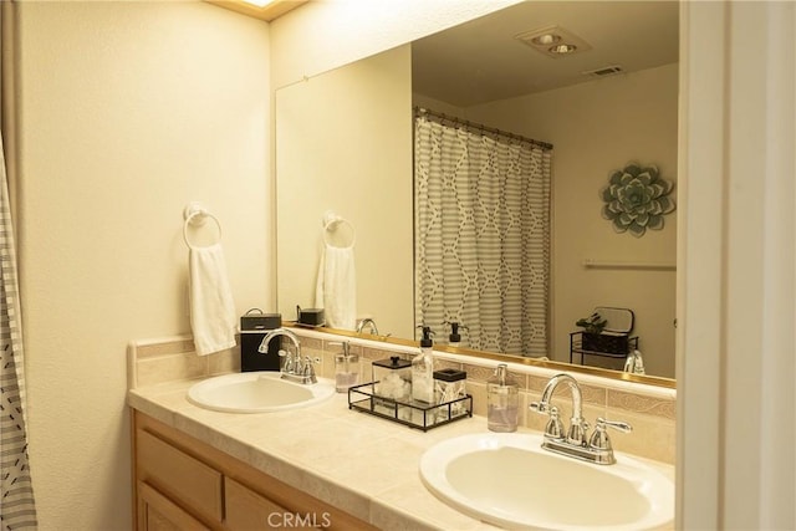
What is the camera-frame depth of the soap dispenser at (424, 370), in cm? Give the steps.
Edges: (423, 326), (423, 403)
True size parallel to the image plane ~ 20.8 cm
Size in the image = 403 - 326 = 77 px
Focal length ~ 550 px
Distance = focal length * true size / size in the image = 550 * 20.8 / 77 = 148.6 cm
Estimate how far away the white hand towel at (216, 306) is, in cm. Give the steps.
Edges: (204, 246), (218, 352)
True size parallel to the image plane ~ 37.7 cm
Size in the image = sqrt((218 - 204)**2 + (352 - 246)**2) = 107 px
Distance = focal length * true size / size in the image = 550 * 37.7 / 107 = 193.8 cm
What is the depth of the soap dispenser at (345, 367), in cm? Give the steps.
Edges: (345, 341), (346, 392)
True size parallel to the image plane ~ 16.6 cm
Size in the image = sqrt((346 - 345)**2 + (392 - 341)**2) = 51 px
Distance = focal length * true size / size in the image = 550 * 16.6 / 51 = 179.0 cm
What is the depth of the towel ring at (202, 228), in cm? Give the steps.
Edges: (191, 202), (191, 249)
True size parallel to the image plane ~ 16.7 cm
Size in the image = 249 - 202 = 47 px
Distance = focal length * true size / size in the image = 550 * 16.7 / 47 = 195.4 cm
